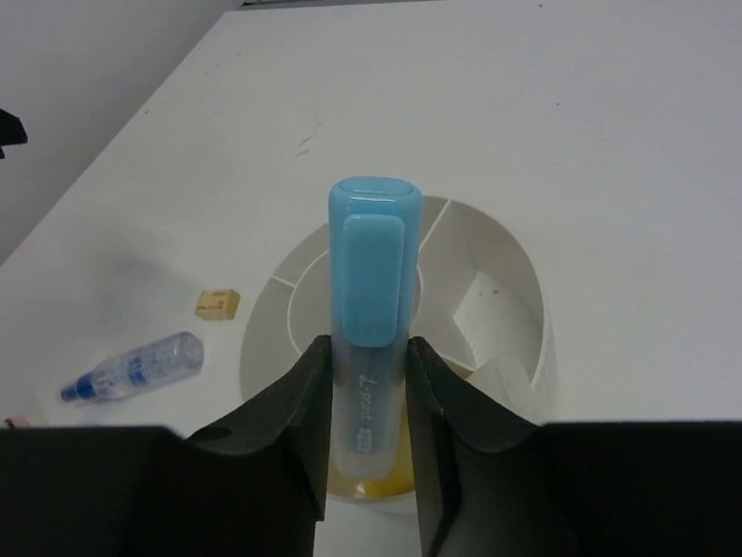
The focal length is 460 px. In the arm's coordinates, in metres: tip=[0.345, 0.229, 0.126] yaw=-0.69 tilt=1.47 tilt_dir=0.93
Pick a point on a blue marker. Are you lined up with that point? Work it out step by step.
Blue marker: at (375, 211)
Going straight down, the gripper lands at: (370, 350)
Error right in the picture: about 0.023 m
Error up in the picture: about 0.008 m
Picture right, in the arm's axes = (cos(yaw), sin(yaw)) = (cos(-0.69), sin(-0.69)) = (0.771, -0.637)
Picture up, in the arm's axes = (-sin(yaw), cos(yaw)) = (0.637, 0.771)
Move = error right * picture right + error up * picture up = 0.023 * (0.771, -0.637) + 0.008 * (0.637, 0.771) = (0.023, -0.008) m
Goal = tip + move = (0.345, 0.229) + (0.023, -0.008) = (0.368, 0.221) m
Distance to move = sqrt(0.023^2 + (-0.008)^2) = 0.024 m
Lined up (within 0.02 m)? 0.024 >= 0.02, so no
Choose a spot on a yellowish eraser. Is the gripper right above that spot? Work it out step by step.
Yellowish eraser: at (217, 304)
Going straight down, the gripper lands at: (370, 350)
Error right in the picture: about -0.188 m
Error up in the picture: about 0.132 m
Picture right, in the arm's axes = (cos(yaw), sin(yaw)) = (cos(-0.69), sin(-0.69)) = (0.771, -0.637)
Picture up, in the arm's axes = (-sin(yaw), cos(yaw)) = (0.637, 0.771)
Move = error right * picture right + error up * picture up = -0.188 * (0.771, -0.637) + 0.132 * (0.637, 0.771) = (-0.061, 0.222) m
Goal = tip + move = (0.345, 0.229) + (-0.061, 0.222) = (0.284, 0.451) m
Distance to move = sqrt((-0.061)^2 + 0.222^2) = 0.230 m
Lined up (within 0.02 m)? 0.230 >= 0.02, so no
